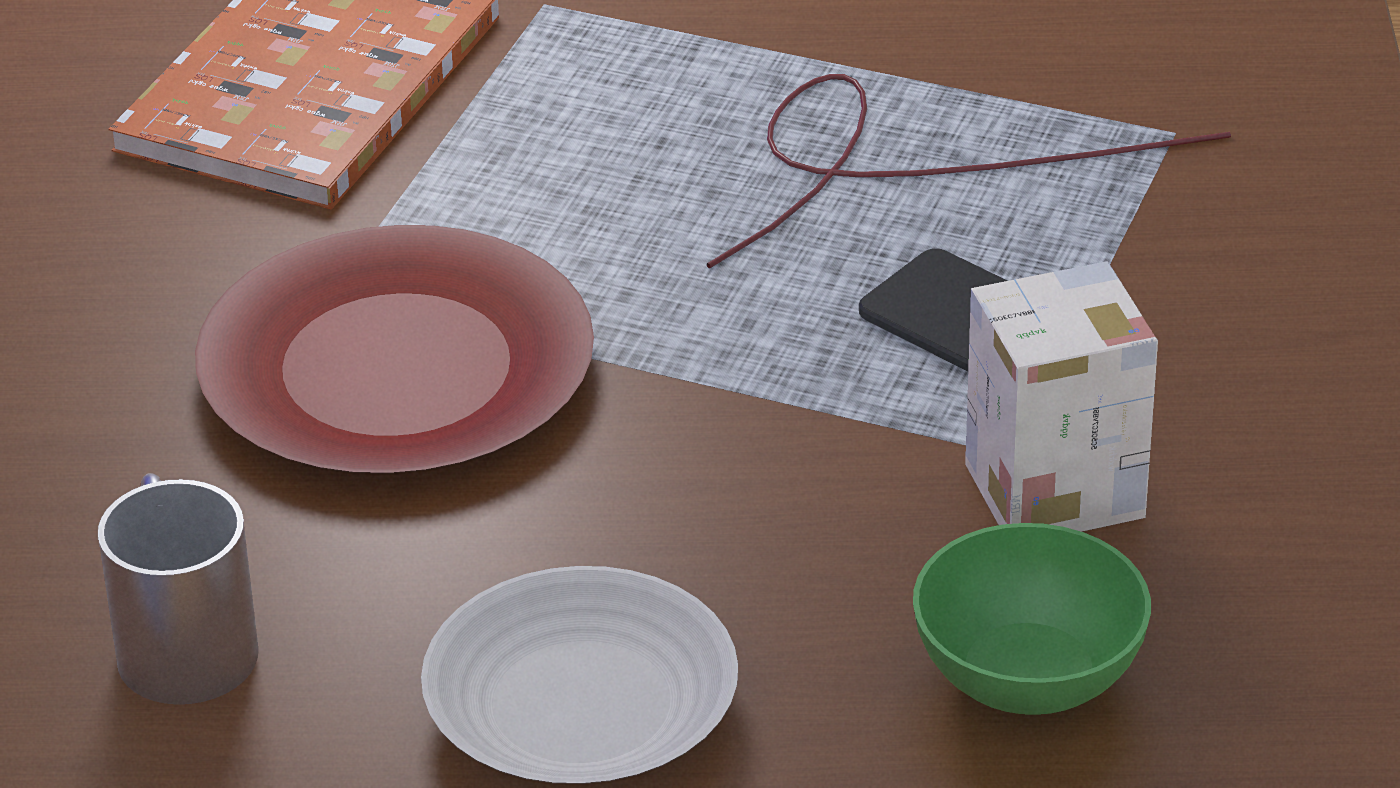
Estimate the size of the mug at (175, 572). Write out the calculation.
Physical span ≈ 11.3 cm
Opposite edges: (164, 481), (192, 703)
Span in pixels = √((192 − 164)² + (703 − 481)²) = 224 px
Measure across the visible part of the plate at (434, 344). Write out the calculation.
Physical span ≈ 21.9 cm
Opposite edges: (196, 366), (592, 330)
Span in pixels = √((592 − 196)² + (366 − 330)²) = 398 px
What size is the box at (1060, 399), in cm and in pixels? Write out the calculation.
Physical span ≈ 13.4 cm
Opposite edges: (1057, 525), (1065, 270)
Span in pixels = √((1065 − 1057)² + (525 − 270)²) = 255 px
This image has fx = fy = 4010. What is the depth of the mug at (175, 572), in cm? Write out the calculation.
Depth = focal length × physical span ÷ span in pixels = 4010 × 11.3 ÷ 224 = 202.3 cm
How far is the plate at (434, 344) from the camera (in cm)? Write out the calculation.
Depth = focal length × physical span ÷ span in pixels = 4010 × 21.9 ÷ 398 = 220.7 cm
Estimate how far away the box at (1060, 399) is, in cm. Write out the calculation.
Depth = focal length × physical span ÷ span in pixels = 4010 × 13.4 ÷ 255 = 210.7 cm
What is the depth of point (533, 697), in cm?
202.2
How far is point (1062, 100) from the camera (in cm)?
242.7
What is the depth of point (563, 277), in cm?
226.9
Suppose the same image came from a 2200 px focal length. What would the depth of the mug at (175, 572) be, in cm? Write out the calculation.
Depth = focal length × physical span ÷ span in pixels = 2200 × 11.3 ÷ 224 = 111.0 cm
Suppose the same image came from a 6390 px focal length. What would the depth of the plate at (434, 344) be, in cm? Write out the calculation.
Depth = focal length × physical span ÷ span in pixels = 6390 × 21.9 ÷ 398 = 351.6 cm
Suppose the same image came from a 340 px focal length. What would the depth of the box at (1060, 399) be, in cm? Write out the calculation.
Depth = focal length × physical span ÷ span in pixels = 340 × 13.4 ÷ 255 = 17.9 cm
